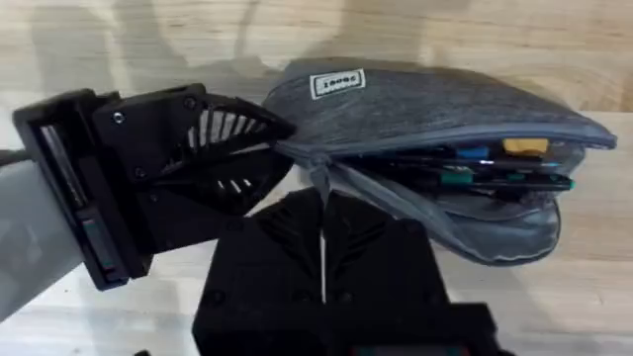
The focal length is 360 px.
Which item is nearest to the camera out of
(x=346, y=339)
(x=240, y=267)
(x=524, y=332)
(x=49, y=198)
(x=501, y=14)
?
(x=346, y=339)

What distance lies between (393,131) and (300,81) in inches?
3.11

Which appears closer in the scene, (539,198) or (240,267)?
(240,267)

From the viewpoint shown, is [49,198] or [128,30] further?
[128,30]

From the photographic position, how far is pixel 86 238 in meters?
0.184

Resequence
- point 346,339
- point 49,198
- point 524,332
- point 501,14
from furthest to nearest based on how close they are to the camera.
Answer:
1. point 524,332
2. point 501,14
3. point 49,198
4. point 346,339

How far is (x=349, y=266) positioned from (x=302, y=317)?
0.092 ft

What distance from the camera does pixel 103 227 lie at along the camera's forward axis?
0.184 meters

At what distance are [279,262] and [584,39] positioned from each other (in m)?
0.283

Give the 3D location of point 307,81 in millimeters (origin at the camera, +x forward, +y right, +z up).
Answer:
(251, -10, 63)

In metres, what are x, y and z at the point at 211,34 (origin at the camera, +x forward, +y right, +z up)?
(0.278, -0.084, 0.107)

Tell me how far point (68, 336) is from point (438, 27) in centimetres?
48.5

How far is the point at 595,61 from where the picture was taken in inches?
10.65

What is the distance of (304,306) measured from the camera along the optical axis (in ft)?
0.336

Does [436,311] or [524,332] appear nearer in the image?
[436,311]

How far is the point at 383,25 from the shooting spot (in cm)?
26.9

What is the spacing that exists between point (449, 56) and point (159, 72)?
22.8 centimetres

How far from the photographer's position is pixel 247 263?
0.399 ft

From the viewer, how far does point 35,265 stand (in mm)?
166

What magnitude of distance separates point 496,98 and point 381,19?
0.338ft

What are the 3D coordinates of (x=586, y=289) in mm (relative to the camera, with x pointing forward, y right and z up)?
(343, 252, -111)

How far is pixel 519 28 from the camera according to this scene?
10.44 inches

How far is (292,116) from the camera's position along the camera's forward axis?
23.6cm
